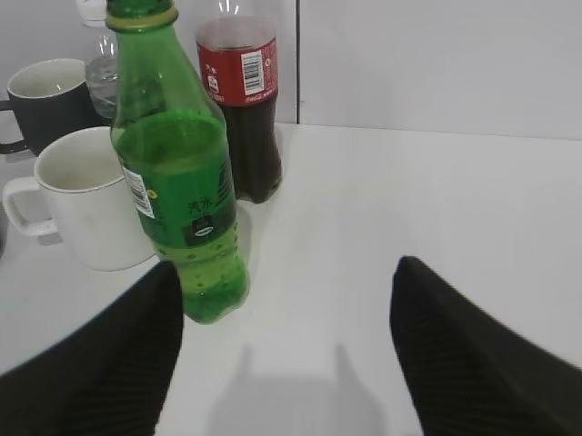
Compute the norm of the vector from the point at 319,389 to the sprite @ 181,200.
~15.9 cm
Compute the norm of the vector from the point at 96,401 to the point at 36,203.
~36.4 cm
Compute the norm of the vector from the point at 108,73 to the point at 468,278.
~32.3 cm
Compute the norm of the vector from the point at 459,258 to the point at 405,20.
~22.3 cm
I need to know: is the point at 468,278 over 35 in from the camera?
Nope
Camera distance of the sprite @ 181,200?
Maybe 22.3 cm.
